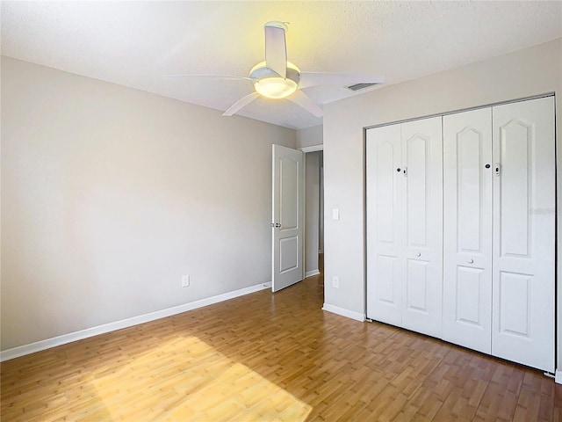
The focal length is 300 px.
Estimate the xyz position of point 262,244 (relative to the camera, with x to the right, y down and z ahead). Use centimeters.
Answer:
(-29, 52, 461)

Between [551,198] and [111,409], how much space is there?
339 centimetres

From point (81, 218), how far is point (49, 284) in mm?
635

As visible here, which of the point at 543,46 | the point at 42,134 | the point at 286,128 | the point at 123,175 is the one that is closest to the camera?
the point at 543,46

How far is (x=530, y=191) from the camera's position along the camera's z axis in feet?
7.63

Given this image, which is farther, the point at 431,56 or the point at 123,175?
the point at 123,175

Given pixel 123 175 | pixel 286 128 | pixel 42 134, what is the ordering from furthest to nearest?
pixel 286 128 → pixel 123 175 → pixel 42 134

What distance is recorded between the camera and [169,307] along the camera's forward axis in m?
3.51

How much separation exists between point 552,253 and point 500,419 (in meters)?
1.25

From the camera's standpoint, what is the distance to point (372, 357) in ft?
8.36

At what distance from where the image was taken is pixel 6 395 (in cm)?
205

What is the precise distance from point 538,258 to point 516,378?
908 millimetres

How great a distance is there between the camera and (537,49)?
2.27 metres

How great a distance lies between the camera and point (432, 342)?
2.82m

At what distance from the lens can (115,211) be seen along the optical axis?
121 inches

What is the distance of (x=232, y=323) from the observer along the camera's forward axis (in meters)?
3.29

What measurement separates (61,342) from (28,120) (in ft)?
6.57

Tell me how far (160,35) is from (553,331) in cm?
362

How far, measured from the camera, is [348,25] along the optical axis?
6.60 feet

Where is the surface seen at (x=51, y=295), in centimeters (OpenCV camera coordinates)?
(-207, 77, 271)

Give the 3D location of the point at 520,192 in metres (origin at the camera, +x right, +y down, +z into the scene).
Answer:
(1.89, -0.15, 2.38)

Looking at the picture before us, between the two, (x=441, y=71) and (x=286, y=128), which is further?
(x=286, y=128)
